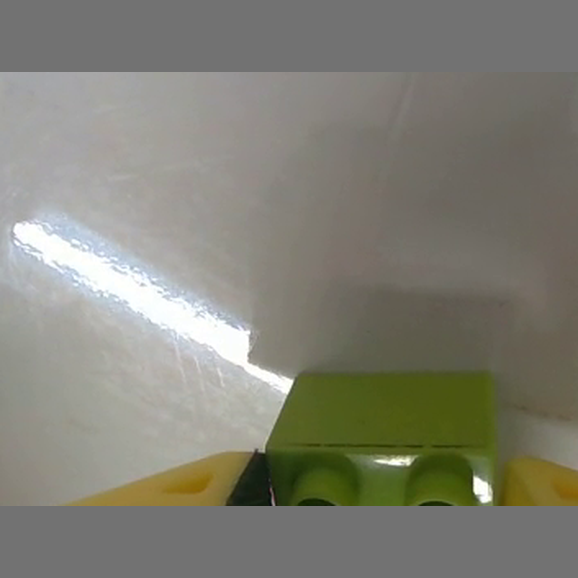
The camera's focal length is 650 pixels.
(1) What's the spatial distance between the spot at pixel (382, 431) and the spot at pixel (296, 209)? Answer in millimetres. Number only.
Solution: 34
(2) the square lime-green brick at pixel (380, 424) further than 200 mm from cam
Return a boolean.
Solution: False
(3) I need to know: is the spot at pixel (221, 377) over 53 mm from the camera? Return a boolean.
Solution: True
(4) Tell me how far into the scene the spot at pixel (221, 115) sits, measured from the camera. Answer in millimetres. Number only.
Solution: 91
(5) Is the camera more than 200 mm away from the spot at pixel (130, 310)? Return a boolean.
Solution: False
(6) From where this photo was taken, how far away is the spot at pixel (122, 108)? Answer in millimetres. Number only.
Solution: 94
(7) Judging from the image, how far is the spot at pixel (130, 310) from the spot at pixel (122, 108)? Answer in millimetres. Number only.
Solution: 33
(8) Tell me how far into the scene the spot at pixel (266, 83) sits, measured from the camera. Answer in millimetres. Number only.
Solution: 87
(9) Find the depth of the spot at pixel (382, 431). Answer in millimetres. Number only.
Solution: 91
